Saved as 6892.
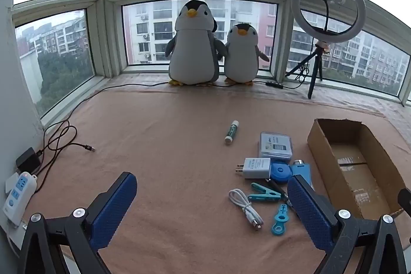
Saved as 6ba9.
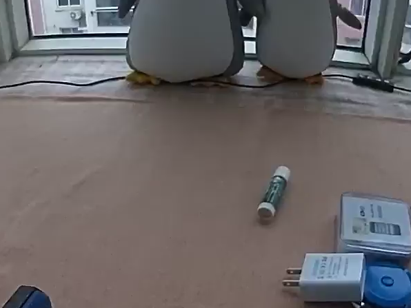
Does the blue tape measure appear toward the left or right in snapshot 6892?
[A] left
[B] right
B
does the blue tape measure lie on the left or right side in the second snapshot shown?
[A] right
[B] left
A
